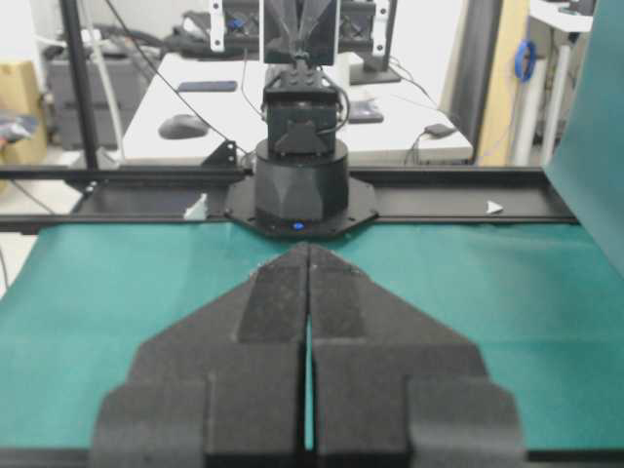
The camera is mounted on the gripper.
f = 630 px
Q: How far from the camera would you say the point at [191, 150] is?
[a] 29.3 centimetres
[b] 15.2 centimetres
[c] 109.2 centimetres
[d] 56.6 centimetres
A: c
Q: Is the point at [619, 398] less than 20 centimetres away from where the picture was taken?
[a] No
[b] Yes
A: a
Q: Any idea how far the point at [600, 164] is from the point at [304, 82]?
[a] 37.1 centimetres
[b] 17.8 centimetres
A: a
